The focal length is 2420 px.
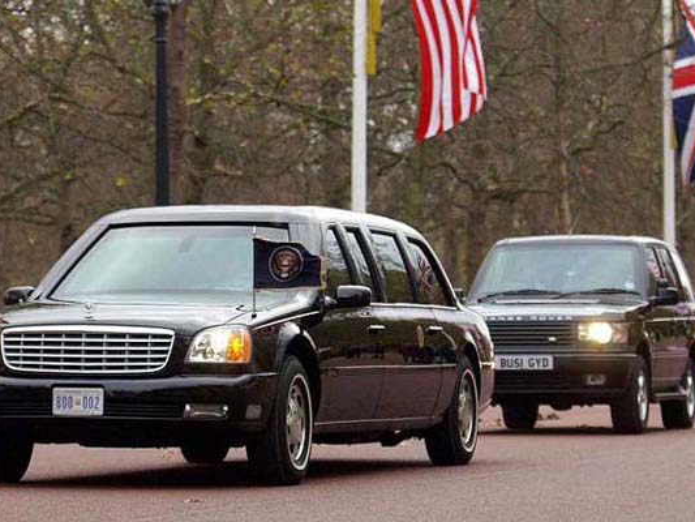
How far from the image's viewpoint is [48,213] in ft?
147

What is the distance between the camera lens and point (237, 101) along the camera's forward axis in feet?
115

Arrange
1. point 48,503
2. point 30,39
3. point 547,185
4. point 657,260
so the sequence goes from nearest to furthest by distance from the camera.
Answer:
1. point 48,503
2. point 657,260
3. point 30,39
4. point 547,185

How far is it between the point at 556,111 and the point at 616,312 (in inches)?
670

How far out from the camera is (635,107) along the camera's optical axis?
4546cm

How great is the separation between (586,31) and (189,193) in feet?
23.6

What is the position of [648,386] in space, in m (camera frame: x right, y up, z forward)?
(2.81, -1.17, 22.56)

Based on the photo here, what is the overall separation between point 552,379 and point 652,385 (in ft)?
3.74

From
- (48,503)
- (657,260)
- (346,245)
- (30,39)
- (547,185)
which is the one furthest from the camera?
(547,185)

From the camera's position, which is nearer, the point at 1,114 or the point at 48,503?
the point at 48,503

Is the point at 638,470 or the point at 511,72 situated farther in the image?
the point at 511,72

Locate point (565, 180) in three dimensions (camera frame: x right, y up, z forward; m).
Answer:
(3.59, 1.32, 39.86)

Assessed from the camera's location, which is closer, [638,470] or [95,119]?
[638,470]

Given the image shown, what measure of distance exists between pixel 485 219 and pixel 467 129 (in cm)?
779

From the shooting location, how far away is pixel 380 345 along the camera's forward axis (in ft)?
50.4

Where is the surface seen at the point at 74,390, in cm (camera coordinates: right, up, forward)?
(-149, -71, 1323)

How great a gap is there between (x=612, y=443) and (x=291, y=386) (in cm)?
697

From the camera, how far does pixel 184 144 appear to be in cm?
4083

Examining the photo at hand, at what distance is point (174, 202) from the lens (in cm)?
2905

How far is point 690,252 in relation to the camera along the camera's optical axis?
196ft

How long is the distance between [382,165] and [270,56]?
10.4 ft

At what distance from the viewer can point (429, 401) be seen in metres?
16.2

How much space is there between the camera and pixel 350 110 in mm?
38563
